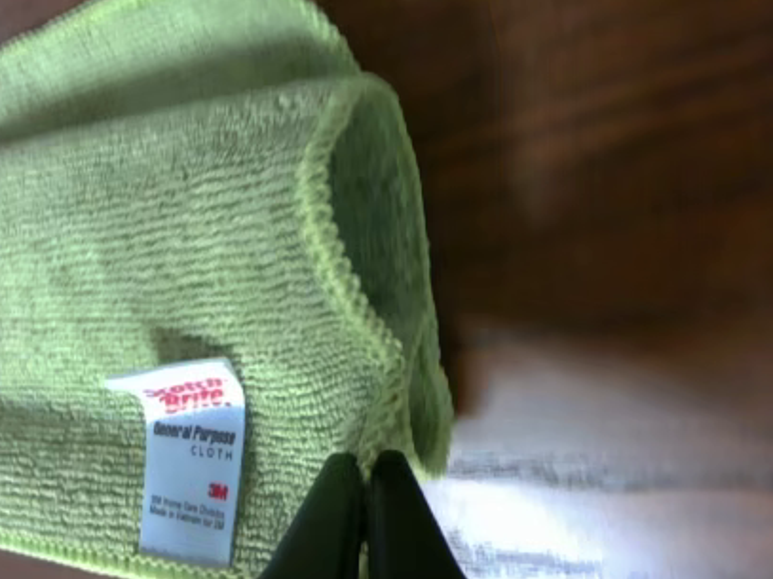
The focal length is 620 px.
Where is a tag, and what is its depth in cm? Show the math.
Location: (187, 456)
Opposite edges: (170, 366), (211, 567)
Apparent span = sqrt((211 - 170)^2 + (567 - 366)^2) = 205 px
Real span ≈ 4.6 cm
Distance = focal length * real span / apparent span = 620 * 4.6 / 205 = 13.9 cm
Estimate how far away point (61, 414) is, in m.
0.159
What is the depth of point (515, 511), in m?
0.124
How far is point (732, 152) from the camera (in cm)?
9.8
